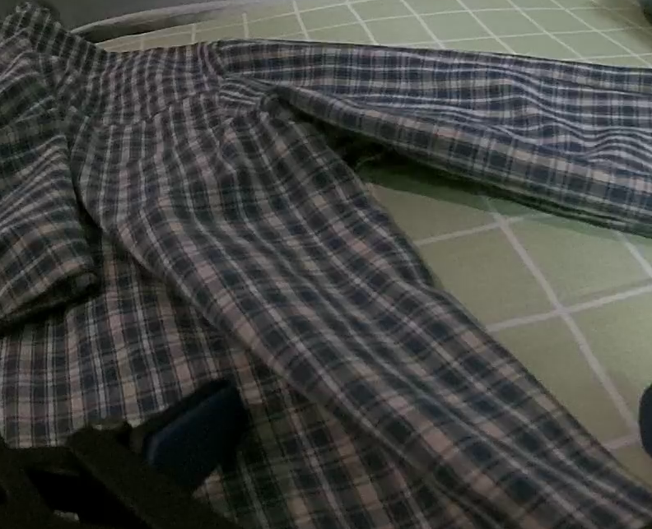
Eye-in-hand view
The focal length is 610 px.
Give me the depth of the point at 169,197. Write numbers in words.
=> One hundred ninety-four millimetres.
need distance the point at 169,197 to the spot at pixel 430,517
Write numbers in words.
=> One hundred twenty-six millimetres.
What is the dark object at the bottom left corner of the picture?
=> Probably the robot's gripper
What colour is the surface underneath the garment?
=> It is pale green with whitish lines.
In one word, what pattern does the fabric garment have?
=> Plaid
